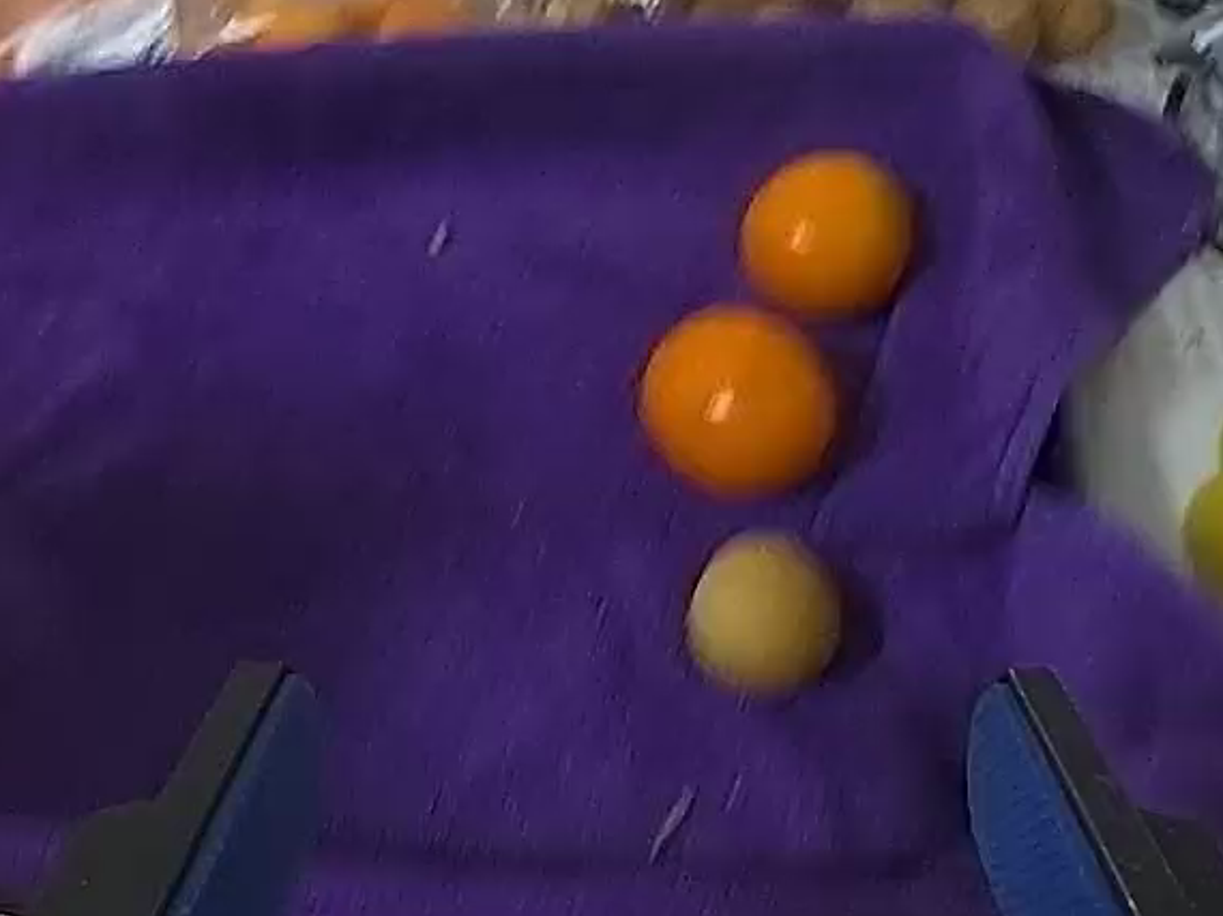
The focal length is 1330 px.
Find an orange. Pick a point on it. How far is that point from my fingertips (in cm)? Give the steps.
Where the fingertips would meet: pixel (649, 719), depth ≈ 12.9 cm
Orange: pixel (739, 397), depth ≈ 23.1 cm
Ahead = object depth - fingertip depth = 23.1 - 12.9 = 10.2 cm
Right of the fingertips ≈ 1.6 cm
Down from the fingertips ≈ -2.9 cm
Distance = sqrt(ahead^2 + right^2 + down^2) = sqrt(10.2^2 + 1.6^2 + (-2.9)^2) = 10.7 cm
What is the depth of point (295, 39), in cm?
31.2
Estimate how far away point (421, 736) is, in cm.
21.6
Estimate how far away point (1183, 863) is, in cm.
8.2
